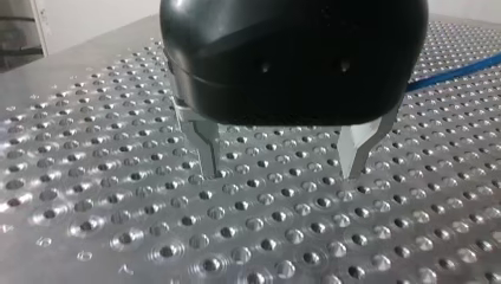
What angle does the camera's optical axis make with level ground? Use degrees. 33
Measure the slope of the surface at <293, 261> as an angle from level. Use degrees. 0
